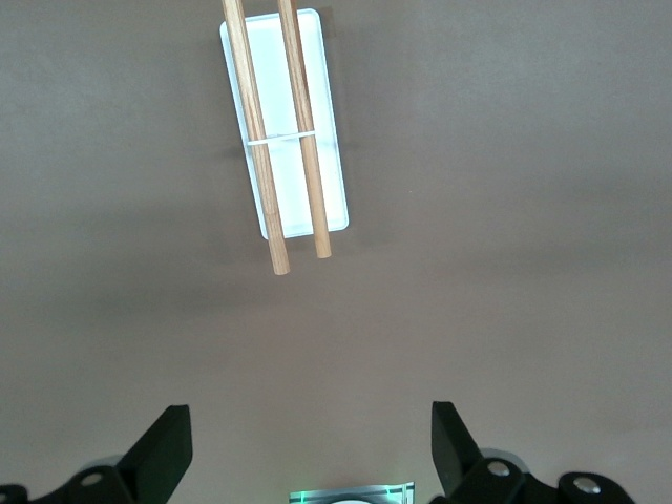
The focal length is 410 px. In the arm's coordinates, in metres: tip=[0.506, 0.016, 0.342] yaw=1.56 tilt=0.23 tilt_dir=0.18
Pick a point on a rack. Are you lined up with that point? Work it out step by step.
Rack: pixel (270, 95)
Spot straight below the gripper: (316, 242)
Error right in the picture ≈ -0.047 m
Error up in the picture ≈ 0.143 m
Picture right, in the arm's axes = (cos(yaw), sin(yaw)) = (cos(1.56), sin(1.56)) = (0.011, 1.000)
Picture up, in the arm's axes = (-sin(yaw), cos(yaw)) = (-1.000, 0.011)
Move = error right · picture right + error up · picture up = -0.047 · (0.011, 1.000) + 0.143 · (-1.000, 0.011) = (-0.144, -0.045) m
Target = tip + move = (0.506, 0.016) + (-0.144, -0.045) = (0.362, -0.029) m
Length of the move = √((-0.144)² + (-0.045)²) = 0.151 m
Lined up (within 0.02 m)? 0.151 ≥ 0.02, so no
